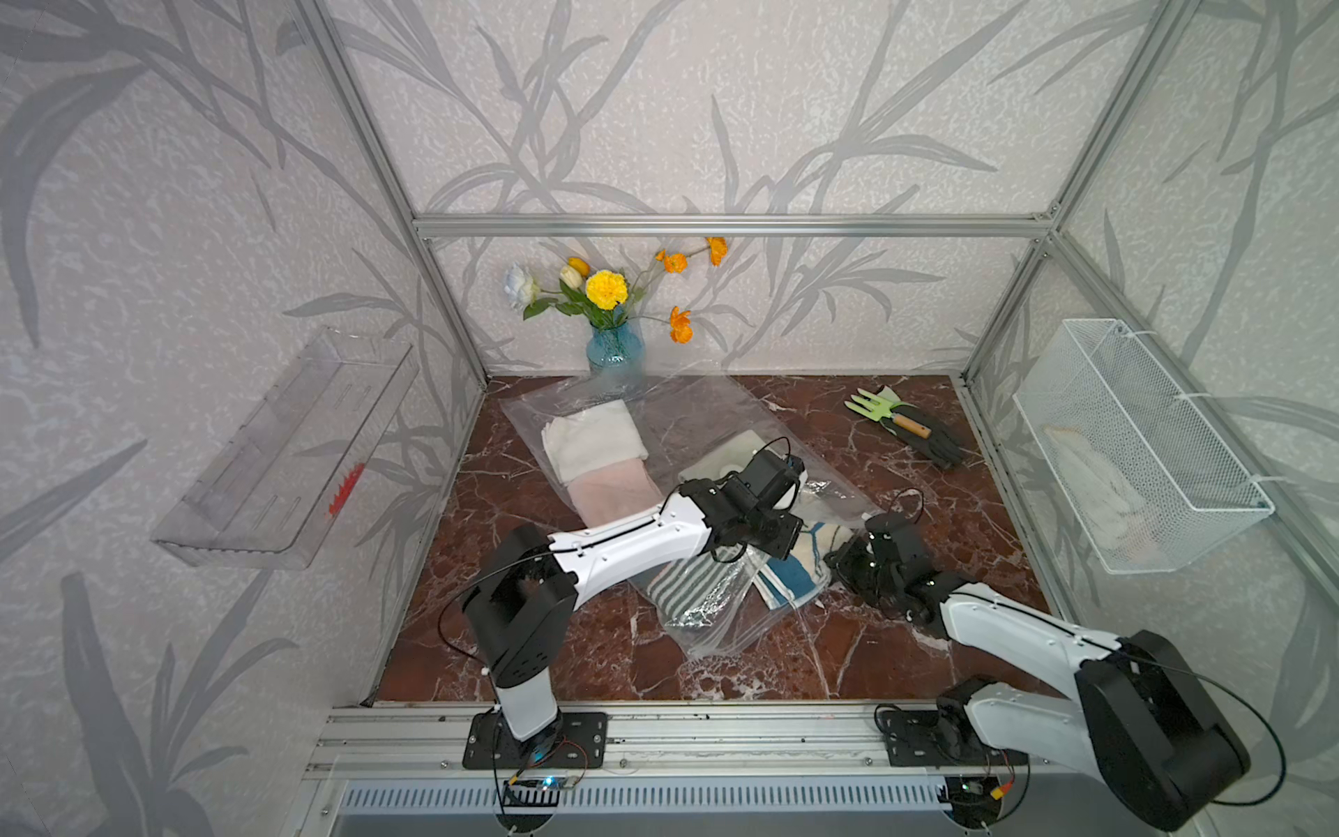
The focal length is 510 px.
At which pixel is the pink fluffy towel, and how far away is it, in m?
(616, 490), 1.006 m
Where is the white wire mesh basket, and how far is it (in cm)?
(1166, 494), 61.0 cm
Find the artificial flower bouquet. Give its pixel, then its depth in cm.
(604, 298), 92.2 cm
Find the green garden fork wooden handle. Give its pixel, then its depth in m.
(902, 422), 1.119 m
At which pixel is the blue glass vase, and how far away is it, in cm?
(611, 353), 112.8 cm
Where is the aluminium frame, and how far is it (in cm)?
(1051, 235), 95.6 cm
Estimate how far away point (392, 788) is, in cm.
71.5
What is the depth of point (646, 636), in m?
0.851
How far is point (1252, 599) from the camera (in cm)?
64.1
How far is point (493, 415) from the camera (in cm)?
115.9
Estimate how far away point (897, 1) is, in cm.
72.6
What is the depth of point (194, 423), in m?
0.577
